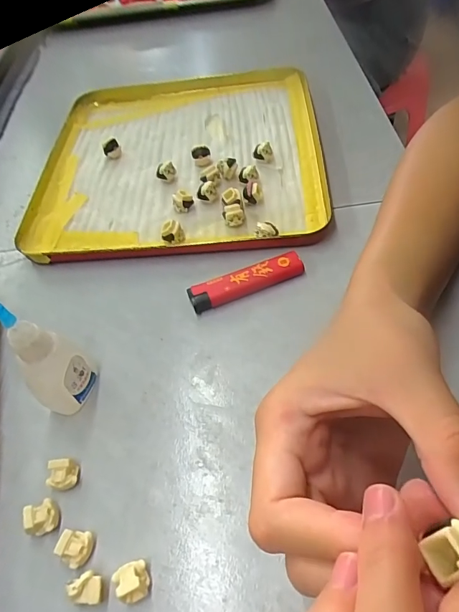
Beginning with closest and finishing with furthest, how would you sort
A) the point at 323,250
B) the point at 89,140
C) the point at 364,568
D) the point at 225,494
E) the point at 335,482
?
the point at 364,568 → the point at 335,482 → the point at 225,494 → the point at 323,250 → the point at 89,140

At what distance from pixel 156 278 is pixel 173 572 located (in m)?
0.179

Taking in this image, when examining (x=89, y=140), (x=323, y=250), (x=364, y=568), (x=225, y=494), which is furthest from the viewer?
(x=89, y=140)

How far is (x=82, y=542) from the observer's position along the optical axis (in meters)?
0.198

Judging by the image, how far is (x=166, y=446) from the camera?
23.0cm

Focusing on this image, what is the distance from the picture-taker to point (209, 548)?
0.198 meters

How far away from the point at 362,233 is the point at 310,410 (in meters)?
0.189

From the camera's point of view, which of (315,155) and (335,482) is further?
(315,155)

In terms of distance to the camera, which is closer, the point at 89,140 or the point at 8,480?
the point at 8,480

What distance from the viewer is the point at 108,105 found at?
1.444 feet

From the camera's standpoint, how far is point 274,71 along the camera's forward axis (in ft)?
1.375

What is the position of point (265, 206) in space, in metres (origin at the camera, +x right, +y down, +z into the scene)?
(0.028, -0.078, 0.329)

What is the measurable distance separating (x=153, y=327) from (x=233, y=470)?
10.6cm

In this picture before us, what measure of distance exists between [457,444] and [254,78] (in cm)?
41.2

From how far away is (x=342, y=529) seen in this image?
0.386 ft

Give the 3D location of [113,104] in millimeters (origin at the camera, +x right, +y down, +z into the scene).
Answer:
(-121, -211, 441)

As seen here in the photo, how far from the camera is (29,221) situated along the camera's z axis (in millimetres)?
334

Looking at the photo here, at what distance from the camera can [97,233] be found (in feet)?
1.072

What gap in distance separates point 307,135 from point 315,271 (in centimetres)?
15.5

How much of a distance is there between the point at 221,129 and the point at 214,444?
0.949 feet

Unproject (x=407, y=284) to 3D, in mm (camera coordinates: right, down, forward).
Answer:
(86, -11, 203)

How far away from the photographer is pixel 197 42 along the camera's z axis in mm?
599

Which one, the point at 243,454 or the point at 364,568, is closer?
the point at 364,568
